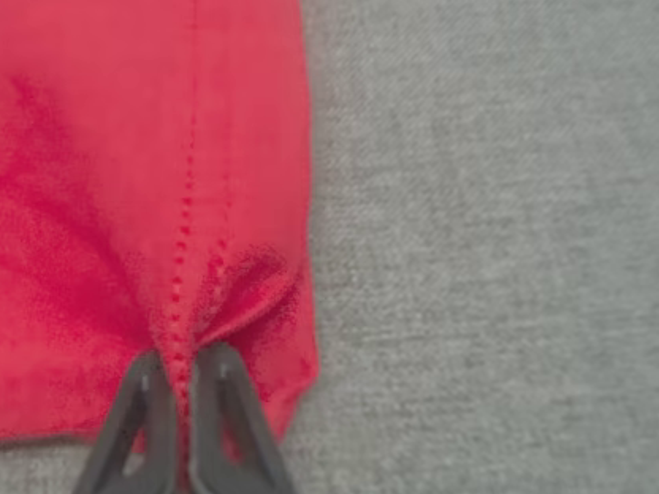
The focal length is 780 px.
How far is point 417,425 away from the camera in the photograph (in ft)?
0.326

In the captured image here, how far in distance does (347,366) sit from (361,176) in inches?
1.16

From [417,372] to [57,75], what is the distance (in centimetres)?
7.1

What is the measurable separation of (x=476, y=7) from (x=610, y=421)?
0.069 metres

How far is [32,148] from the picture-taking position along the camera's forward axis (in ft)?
0.384

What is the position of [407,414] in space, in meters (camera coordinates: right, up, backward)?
(0.009, -0.021, -0.100)

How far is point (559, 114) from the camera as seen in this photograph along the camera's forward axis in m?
0.123

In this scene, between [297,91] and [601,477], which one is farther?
[297,91]

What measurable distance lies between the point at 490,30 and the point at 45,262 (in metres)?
0.078

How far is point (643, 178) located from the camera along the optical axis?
0.385ft

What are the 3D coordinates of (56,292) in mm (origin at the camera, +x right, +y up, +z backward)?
(-39, -6, -107)

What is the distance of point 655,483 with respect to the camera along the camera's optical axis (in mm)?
96

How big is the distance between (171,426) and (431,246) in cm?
4.6

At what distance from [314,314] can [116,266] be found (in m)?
0.028

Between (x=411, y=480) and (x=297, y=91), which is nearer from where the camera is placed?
(x=411, y=480)

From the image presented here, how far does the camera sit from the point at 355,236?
11.2 cm

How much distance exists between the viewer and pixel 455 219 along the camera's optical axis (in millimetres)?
114

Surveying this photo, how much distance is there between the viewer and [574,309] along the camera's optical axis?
10.7 centimetres

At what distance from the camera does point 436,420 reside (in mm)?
100

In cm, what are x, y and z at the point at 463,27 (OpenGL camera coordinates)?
(2.0, 3.4, -13.2)
